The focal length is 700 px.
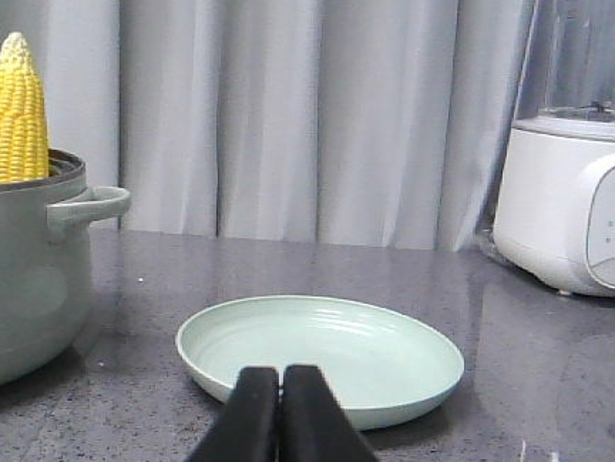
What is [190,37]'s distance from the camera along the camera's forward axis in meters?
0.84

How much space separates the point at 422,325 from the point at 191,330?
17.3cm

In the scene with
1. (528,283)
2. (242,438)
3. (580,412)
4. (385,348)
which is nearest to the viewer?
(242,438)

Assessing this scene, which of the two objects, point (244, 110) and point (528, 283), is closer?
point (528, 283)

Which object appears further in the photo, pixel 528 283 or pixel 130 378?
pixel 528 283

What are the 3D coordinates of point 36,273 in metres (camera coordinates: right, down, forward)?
(-0.165, 0.026, 0.423)

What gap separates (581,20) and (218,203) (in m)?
0.47

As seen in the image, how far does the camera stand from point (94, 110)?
84.1 centimetres

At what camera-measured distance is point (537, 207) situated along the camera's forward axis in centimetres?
75.2

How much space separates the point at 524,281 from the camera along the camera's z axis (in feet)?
2.55

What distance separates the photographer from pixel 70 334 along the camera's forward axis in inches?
18.24

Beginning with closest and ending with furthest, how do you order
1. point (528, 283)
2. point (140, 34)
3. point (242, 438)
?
point (242, 438)
point (528, 283)
point (140, 34)

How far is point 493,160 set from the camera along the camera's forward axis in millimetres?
878

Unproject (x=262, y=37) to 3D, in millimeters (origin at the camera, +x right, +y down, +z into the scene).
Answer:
(-54, -231, 844)

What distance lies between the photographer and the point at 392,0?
838mm

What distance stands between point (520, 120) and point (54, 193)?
600 mm

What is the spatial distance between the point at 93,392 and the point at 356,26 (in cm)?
56.2

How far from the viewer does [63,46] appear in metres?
0.82

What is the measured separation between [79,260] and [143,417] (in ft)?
0.38

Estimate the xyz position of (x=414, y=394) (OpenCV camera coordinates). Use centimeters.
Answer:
(6.9, 10.5, 45.4)

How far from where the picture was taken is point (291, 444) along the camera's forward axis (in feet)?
0.30

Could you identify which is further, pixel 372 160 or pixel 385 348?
pixel 372 160

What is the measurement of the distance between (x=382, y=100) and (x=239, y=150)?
187mm
